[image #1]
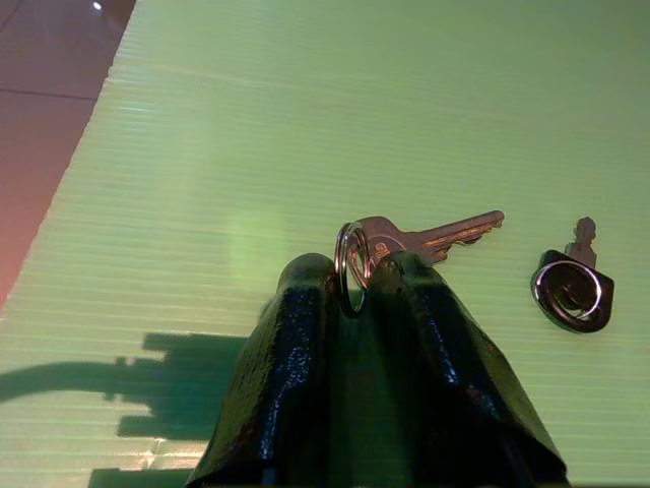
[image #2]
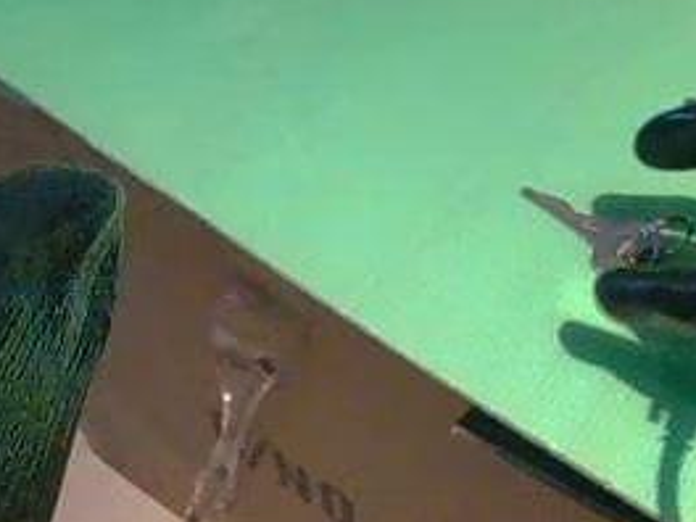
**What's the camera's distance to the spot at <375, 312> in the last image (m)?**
It's about 0.351 meters away.

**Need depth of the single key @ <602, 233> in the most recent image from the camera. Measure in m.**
It's roughly 0.366 meters from the lens.

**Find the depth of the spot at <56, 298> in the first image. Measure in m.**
Its depth is about 0.094 meters.

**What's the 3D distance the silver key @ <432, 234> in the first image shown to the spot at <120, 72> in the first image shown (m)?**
The distance is about 0.112 meters.

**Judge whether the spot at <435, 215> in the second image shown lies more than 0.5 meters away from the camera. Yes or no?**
No.

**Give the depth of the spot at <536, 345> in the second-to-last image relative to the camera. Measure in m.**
Depth: 0.101 meters.

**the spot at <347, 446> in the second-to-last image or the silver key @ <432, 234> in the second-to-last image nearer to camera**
Should be the spot at <347, 446> in the second-to-last image.

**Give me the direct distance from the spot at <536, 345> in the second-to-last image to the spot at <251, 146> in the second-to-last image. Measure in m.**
Roughly 0.095 meters.

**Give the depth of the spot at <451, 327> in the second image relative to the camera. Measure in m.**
Close to 0.346 meters.

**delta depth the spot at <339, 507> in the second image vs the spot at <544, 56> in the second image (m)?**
Something like 0.177 meters.

